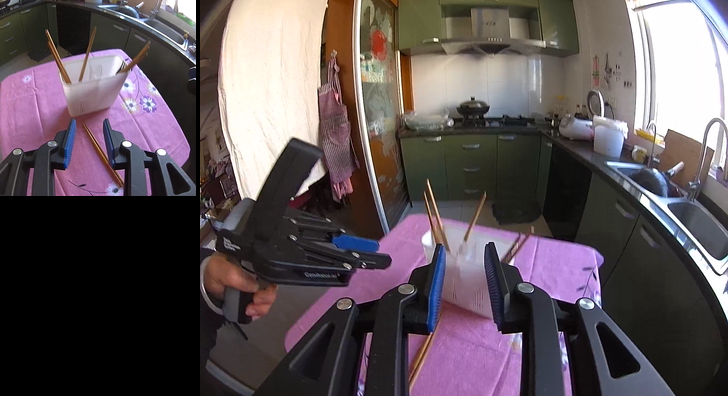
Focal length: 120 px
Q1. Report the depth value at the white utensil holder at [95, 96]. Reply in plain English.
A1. 26.3 centimeters, roughly.

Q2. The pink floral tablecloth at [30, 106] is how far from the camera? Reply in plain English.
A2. 32.2 centimeters.

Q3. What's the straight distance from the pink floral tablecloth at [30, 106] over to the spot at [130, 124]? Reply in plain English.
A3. ~31.8 centimeters

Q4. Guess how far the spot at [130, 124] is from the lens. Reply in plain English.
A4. Close to 33.6 centimeters.

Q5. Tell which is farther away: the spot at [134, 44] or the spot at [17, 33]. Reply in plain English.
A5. The spot at [17, 33] sits farther back.

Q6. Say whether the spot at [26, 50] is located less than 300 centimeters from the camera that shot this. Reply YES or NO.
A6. YES

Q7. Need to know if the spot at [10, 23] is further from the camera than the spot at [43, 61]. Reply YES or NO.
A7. NO

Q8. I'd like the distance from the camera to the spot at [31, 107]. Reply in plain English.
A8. It's roughly 32.1 centimeters from the lens.

